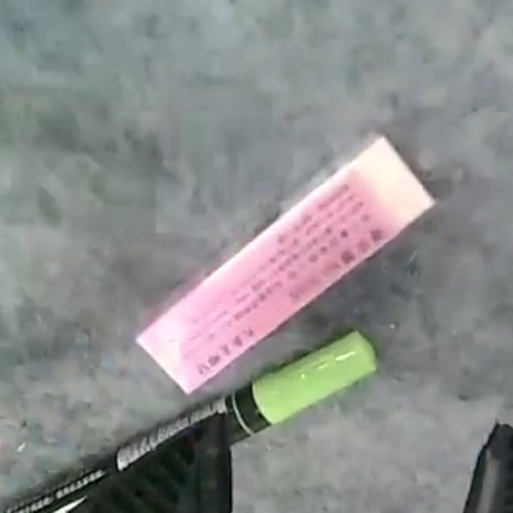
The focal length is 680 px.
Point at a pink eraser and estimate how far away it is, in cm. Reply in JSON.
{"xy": [373, 197], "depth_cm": 12.5}
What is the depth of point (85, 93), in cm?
13.0
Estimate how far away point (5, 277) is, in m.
0.144
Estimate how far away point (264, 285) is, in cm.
13.2
